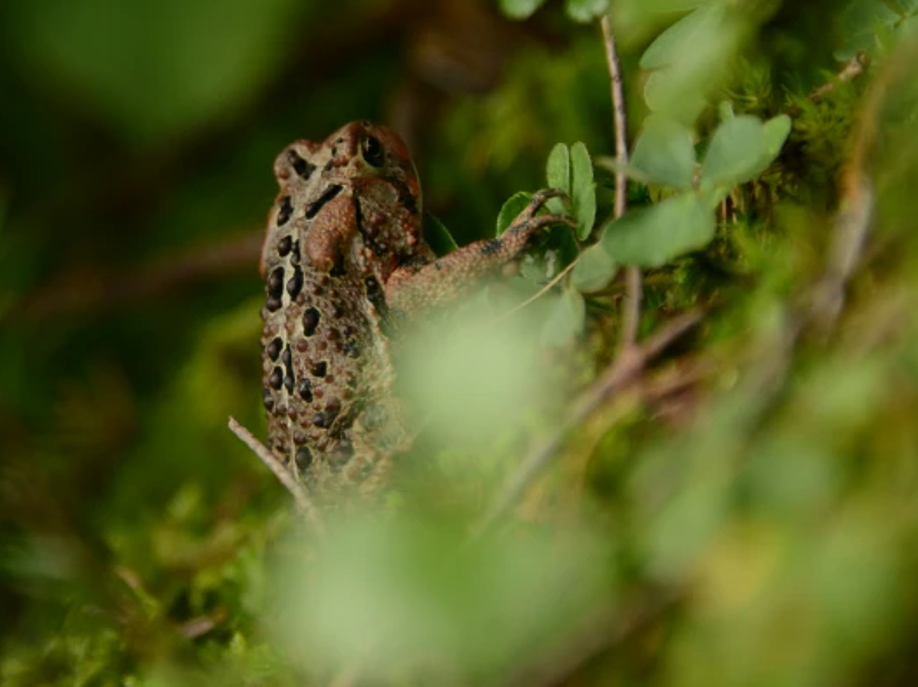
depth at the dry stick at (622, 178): 230 millimetres
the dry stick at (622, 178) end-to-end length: 52 millimetres
